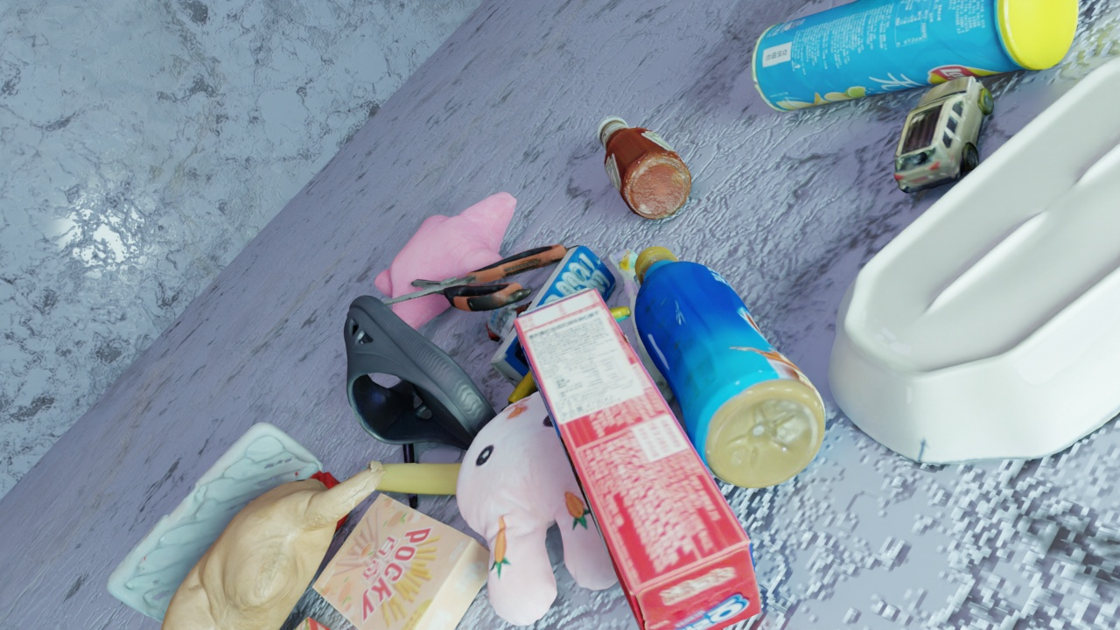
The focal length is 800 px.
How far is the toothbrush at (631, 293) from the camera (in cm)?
57.5
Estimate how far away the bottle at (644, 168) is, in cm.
74.6
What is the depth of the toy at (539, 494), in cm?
48.1
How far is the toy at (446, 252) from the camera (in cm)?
88.4
